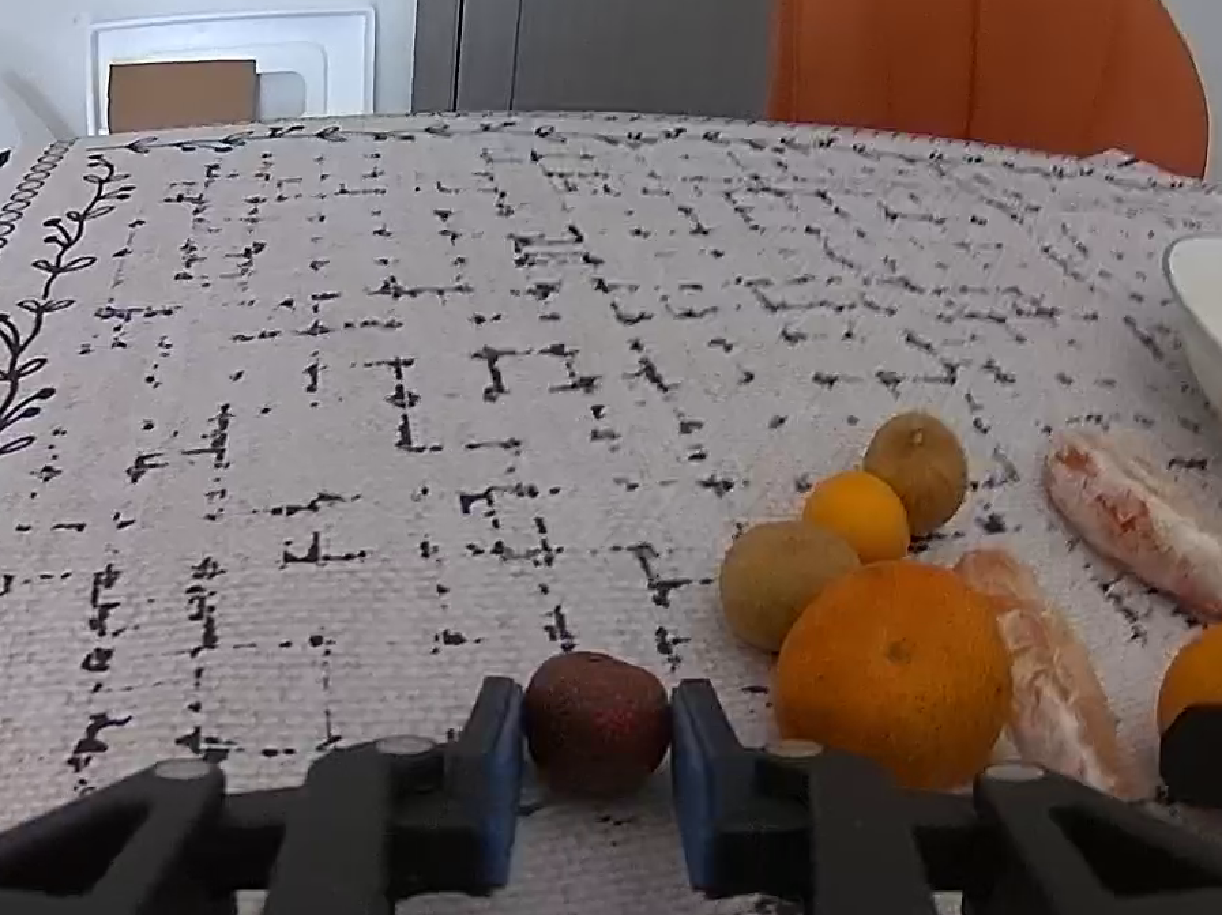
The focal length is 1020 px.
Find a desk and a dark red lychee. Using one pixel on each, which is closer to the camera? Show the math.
Desk: pixel (369, 398), depth: about 24.6 cm
Dark red lychee: pixel (594, 722), depth: about 14.4 cm
Depths: 14.4 < 24.6
Answer: dark red lychee
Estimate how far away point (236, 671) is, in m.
0.170
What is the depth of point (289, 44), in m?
1.461
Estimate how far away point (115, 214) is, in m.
0.325
